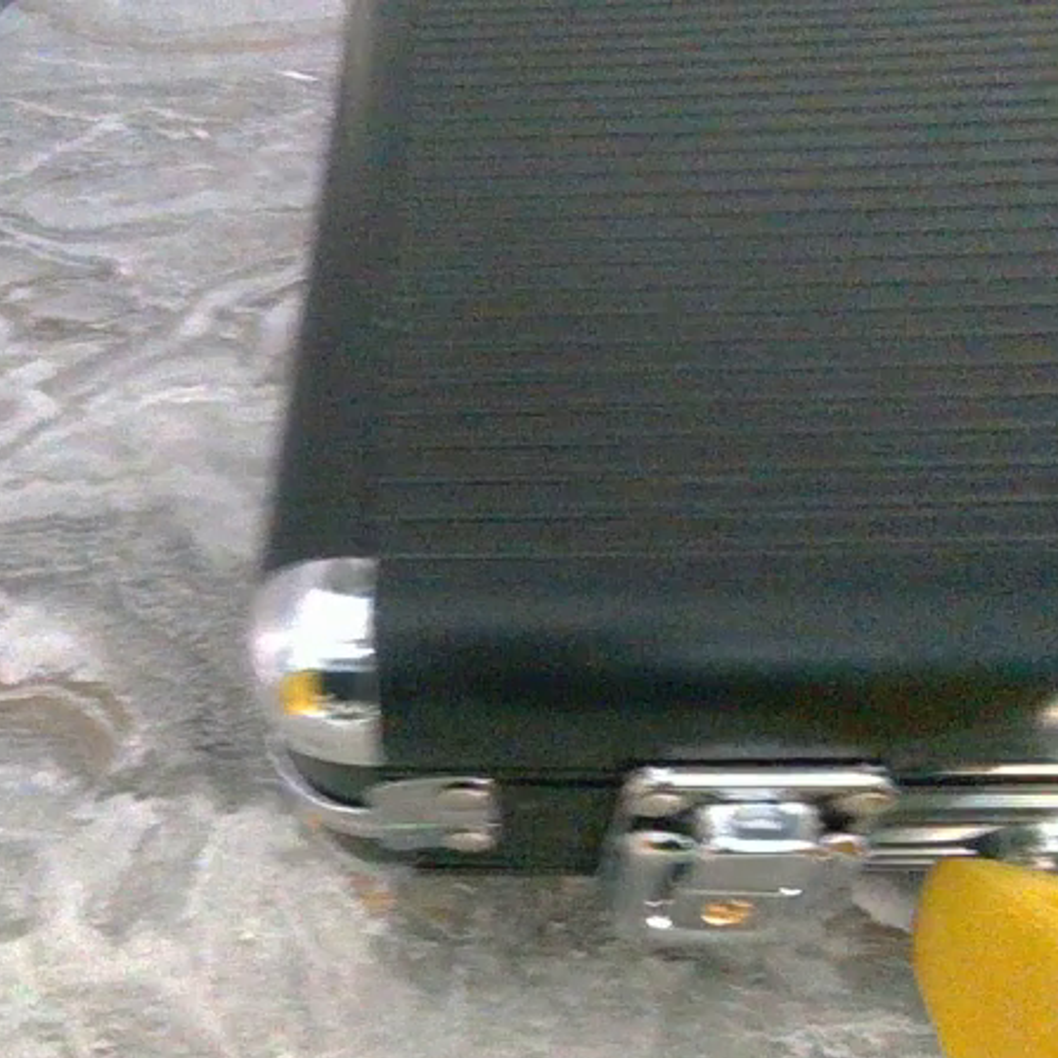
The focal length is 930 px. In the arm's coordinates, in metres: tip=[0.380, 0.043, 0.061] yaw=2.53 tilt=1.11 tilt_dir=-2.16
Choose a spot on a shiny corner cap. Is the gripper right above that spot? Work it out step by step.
Shiny corner cap: pixel (318, 663)
Going straight down, the gripper lands at: (457, 1018)
Gap right in the image ≈ -0.011 m
Gap up in the image ≈ 0.019 m
Image right, in the arm's axes = (cos(yaw), sin(yaw)) = (cos(2.53), sin(2.53)) = (-0.819, 0.574)
Image up, in the arm's axes = (-sin(yaw), cos(yaw)) = (-0.574, -0.819)
Move = gap right × image right + gap up × image up = -0.011 × (-0.819, 0.574) + 0.019 × (-0.574, -0.819) = (-0.002, -0.022) m
Target = tip + move = (0.380, 0.043) + (-0.002, -0.022) = (0.378, 0.021) m
Length of the move = √((-0.002)² + (-0.022)²) = 0.022 m
Lined up (within 0.02 m)? 0.022 ≥ 0.02, so no
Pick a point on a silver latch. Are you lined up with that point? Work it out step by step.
Silver latch: pixel (749, 841)
Going straight down, the gripper lands at: (457, 1018)
Gap right in the image ≈ 0.031 m
Gap up in the image ≈ 0.007 m
Image right, in the arm's axes = (cos(yaw), sin(yaw)) = (cos(2.53), sin(2.53)) = (-0.819, 0.574)
Image up, in the arm's axes = (-sin(yaw), cos(yaw)) = (-0.574, -0.819)
Move = gap right × image right + gap up × image up = 0.031 × (-0.819, 0.574) + 0.007 × (-0.574, -0.819) = (-0.029, 0.012) m
Target = tip + move = (0.380, 0.043) + (-0.029, 0.012) = (0.351, 0.055) m
Length of the move = √((-0.029)² + 0.012²) = 0.031 m
Lined up (within 0.02 m)? 0.031 ≥ 0.02, so no
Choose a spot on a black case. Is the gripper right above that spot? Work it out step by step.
Black case: pixel (749, 356)
Going straight down, the gripper lands at: (457, 1018)
Gap right in the image ≈ 0.035 m
Gap up in the image ≈ 0.053 m
Image right, in the arm's axes = (cos(yaw), sin(yaw)) = (cos(2.53), sin(2.53)) = (-0.819, 0.574)
Image up, in the arm's axes = (-sin(yaw), cos(yaw)) = (-0.574, -0.819)
Move = gap right × image right + gap up × image up = 0.035 × (-0.819, 0.574) + 0.053 × (-0.574, -0.819) = (-0.059, -0.023) m
Target = tip + move = (0.380, 0.043) + (-0.059, -0.023) = (0.321, 0.020) m
Length of the move = √((-0.059)² + (-0.023)²) = 0.063 m
Lined up (within 0.02 m)? 0.063 ≥ 0.02, so no
